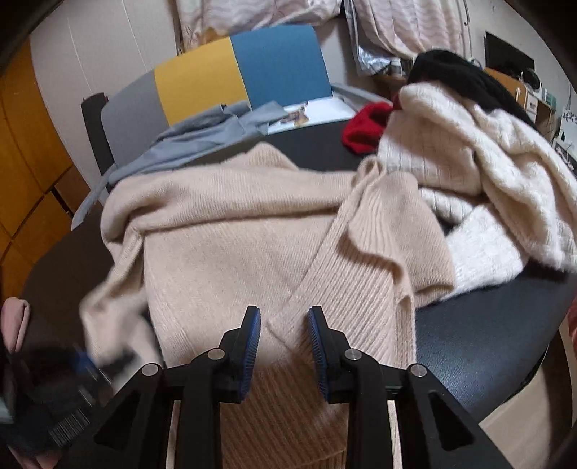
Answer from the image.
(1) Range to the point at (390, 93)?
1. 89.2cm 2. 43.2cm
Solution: 1
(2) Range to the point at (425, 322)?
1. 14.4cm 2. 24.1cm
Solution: 1
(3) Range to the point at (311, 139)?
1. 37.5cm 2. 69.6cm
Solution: 1
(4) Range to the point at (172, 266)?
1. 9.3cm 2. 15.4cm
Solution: 2
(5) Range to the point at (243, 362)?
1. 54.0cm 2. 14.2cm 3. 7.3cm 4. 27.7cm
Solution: 3
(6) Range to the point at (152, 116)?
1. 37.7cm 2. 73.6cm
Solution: 2
